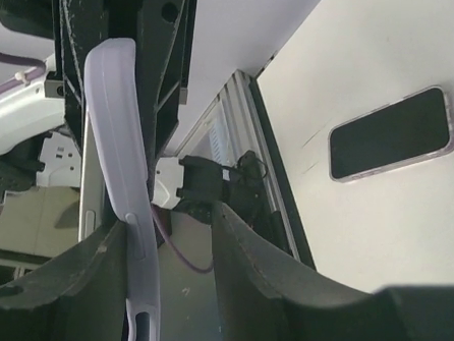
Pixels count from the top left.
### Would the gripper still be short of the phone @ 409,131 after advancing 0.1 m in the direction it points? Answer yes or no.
yes

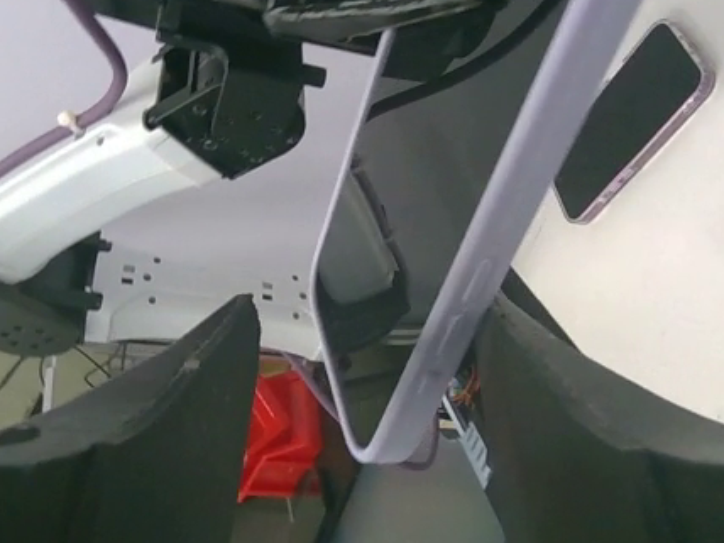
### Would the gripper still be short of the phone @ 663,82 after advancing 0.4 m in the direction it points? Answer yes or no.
no

